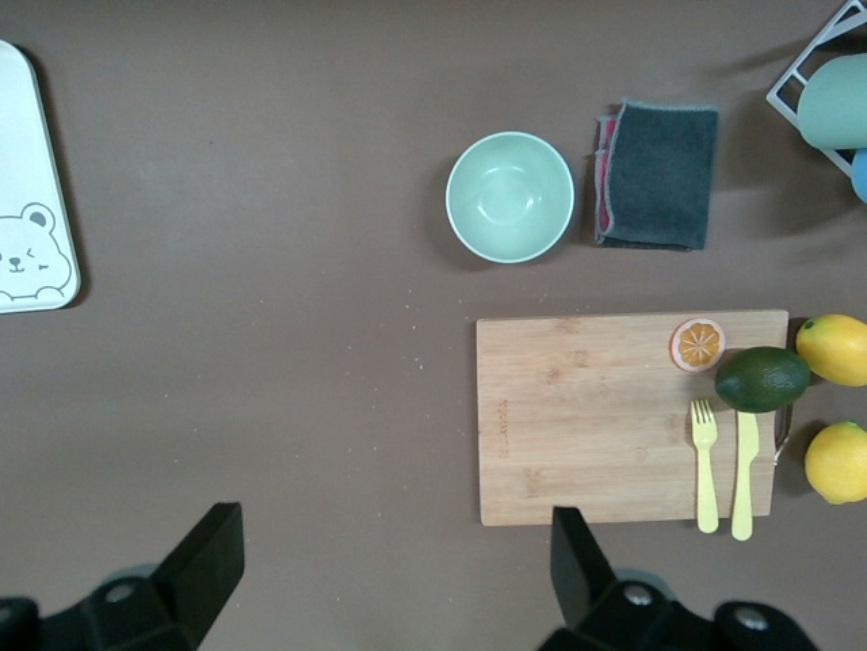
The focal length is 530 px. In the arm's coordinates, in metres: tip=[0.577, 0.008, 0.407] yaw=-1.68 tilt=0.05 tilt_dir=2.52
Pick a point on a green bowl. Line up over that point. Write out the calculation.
Green bowl: pixel (510, 195)
Going straight down, the gripper lands at: (432, 321)
Offset right in the image ≈ 0.081 m
Offset up in the image ≈ 0.130 m
Image right, in the arm's axes = (cos(yaw), sin(yaw)) = (cos(-1.68), sin(-1.68)) = (-0.109, -0.994)
Image up, in the arm's axes = (-sin(yaw), cos(yaw)) = (0.994, -0.109)
Move = offset right × image right + offset up × image up = 0.081 × (-0.109, -0.994) + 0.130 × (0.994, -0.109) = (0.120, -0.095) m
Goal = tip + move = (0.577, 0.008) + (0.120, -0.095) = (0.697, -0.087) m
Distance to move = √(0.120² + (-0.095)²) = 0.153 m
Lined up to begin with (within 0.02 m)? 0.153 ≥ 0.02, so no
